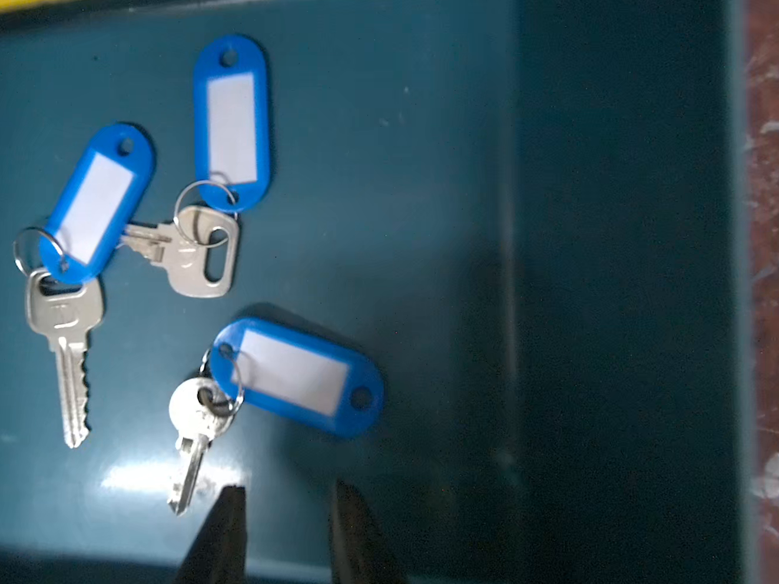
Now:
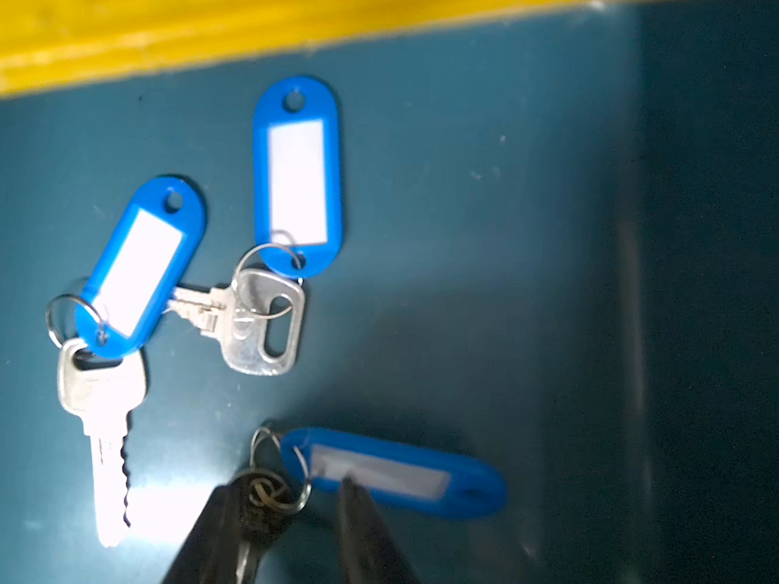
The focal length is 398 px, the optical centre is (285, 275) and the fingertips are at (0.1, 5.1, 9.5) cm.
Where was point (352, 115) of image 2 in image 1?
[280, 69]
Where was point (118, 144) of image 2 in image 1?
[76, 96]
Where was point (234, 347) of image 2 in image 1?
[179, 274]
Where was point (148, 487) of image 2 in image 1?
[107, 399]
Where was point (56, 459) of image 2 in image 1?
[27, 382]
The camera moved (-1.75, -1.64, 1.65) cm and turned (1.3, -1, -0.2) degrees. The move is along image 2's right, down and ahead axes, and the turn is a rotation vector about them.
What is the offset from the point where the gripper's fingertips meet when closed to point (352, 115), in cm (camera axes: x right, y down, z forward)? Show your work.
In image 1: (280, 69)
Lens distortion: small
Corrected for the turn = (280, 69) rotated by (-1.3, 1, 0.2) degrees = (288, 80)
Disparity in x = 288 - 352 = -64 px
Pixels from centre = 288 - 285 = 3 px
Depth = (focal length * move right - pixels from centre * move ahead) / disparity = (398 * (-1.75) - 3 * 1.65) / (-64) = (-696.5 - 4.95) / (-64) = -701.45 / (-64) = 11.0 cm
Right of the camera: about 1.9 cm
Down from the camera: about -4.1 cm
From the fingertips = (right, down, depth) - fingertips = (1.9, -4.1, 11.0) - (0.1, 5.1, 9.5) = (1.8, -9.2, 1.5) cm
Is that point where the fingertips would close? no
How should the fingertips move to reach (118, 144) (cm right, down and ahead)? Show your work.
In image 1: (76, 96)
Lens distortion: small, but non-square pixels can throw off triangulation
Estimated depth: about 12.1 cm
Right of the camera: about -5.1 cm
Down from the camera: about -3.7 cm
From the fingertips = (right, down, depth) - fingertips = (-5.1, -3.7, 12.1) - (0.1, 5.1, 9.5) = (-5.2, -8.8, 2.6) cm
Is that point where the fingertips would close? no
